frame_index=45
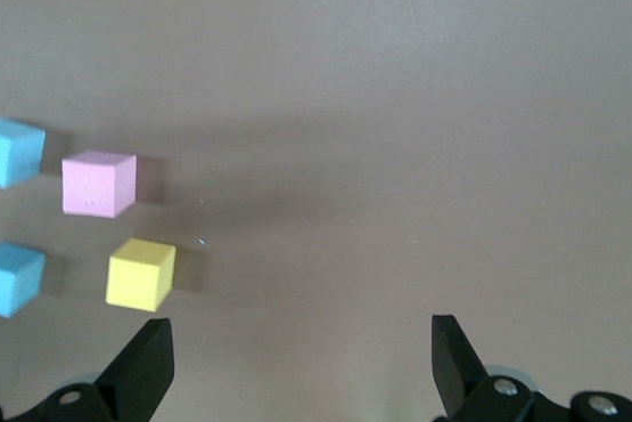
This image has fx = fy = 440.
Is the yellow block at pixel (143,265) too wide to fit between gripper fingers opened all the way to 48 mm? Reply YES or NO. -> YES
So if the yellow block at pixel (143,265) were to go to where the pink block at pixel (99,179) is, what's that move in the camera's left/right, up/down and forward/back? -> 39 mm to the left; 104 mm up; 26 mm back
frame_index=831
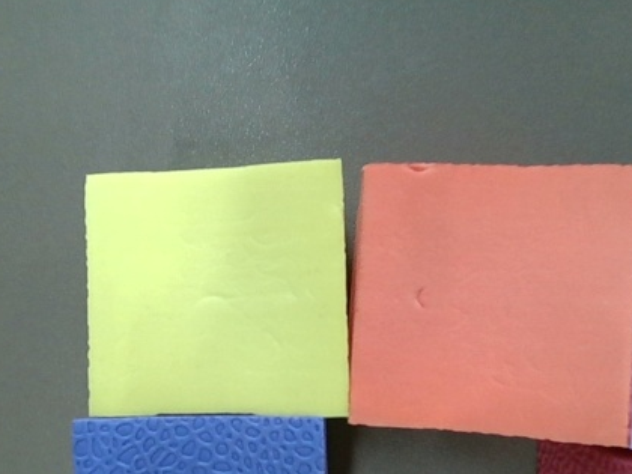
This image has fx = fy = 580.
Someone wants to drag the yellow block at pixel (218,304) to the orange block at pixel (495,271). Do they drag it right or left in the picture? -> right
